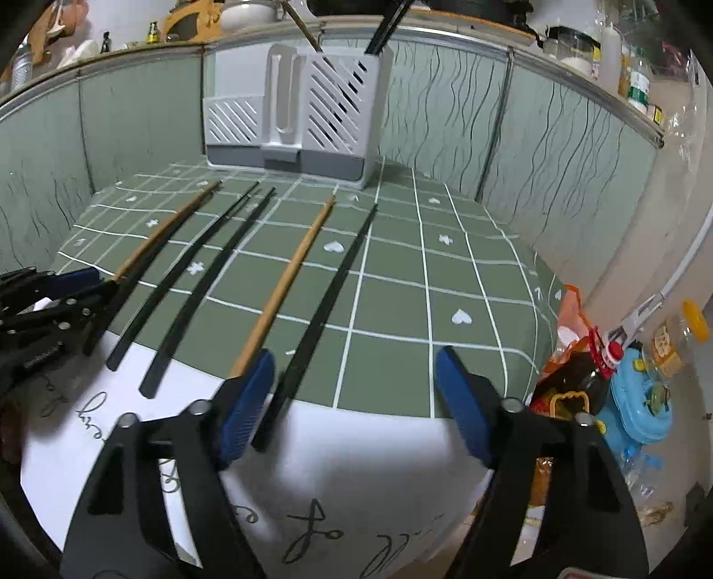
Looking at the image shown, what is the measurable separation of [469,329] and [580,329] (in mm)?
536

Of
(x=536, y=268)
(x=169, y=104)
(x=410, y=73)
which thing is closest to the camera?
(x=536, y=268)

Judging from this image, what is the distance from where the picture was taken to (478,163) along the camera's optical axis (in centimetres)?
53.5

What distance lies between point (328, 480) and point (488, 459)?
0.07 meters

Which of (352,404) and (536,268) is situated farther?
(536,268)

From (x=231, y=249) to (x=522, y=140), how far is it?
59.5 centimetres

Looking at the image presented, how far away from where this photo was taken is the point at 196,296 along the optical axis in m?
0.16

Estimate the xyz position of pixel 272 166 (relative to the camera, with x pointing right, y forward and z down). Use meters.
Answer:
(-0.105, 0.321, -0.153)

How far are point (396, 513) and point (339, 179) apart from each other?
0.32 m

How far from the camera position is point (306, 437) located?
109 mm

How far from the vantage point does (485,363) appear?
14.7 centimetres

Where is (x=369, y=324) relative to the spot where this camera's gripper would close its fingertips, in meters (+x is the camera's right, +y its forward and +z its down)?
(0.008, 0.034, -0.013)

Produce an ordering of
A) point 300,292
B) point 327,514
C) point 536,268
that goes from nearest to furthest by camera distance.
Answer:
point 327,514, point 300,292, point 536,268

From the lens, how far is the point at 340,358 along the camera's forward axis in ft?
0.47

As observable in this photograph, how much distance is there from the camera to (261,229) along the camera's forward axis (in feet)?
0.74

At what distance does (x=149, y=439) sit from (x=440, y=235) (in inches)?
10.40

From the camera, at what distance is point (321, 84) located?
0.794 feet

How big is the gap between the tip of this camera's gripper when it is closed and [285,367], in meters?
0.04

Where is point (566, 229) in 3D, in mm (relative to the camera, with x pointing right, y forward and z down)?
(518, 511, -136)

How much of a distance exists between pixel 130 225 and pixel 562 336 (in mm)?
768

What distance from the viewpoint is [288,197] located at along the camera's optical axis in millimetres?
275

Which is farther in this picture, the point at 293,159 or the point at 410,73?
the point at 410,73

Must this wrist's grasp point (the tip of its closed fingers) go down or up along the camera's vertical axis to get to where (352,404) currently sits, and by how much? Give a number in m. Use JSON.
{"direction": "down", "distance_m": 0.022}

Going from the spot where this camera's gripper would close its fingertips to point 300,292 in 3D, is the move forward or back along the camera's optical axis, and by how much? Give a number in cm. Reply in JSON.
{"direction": "forward", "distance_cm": 4.7}

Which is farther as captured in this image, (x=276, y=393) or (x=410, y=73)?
(x=410, y=73)

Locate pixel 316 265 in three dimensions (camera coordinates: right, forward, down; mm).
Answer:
(-27, 197, -14)

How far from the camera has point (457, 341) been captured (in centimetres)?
15.9
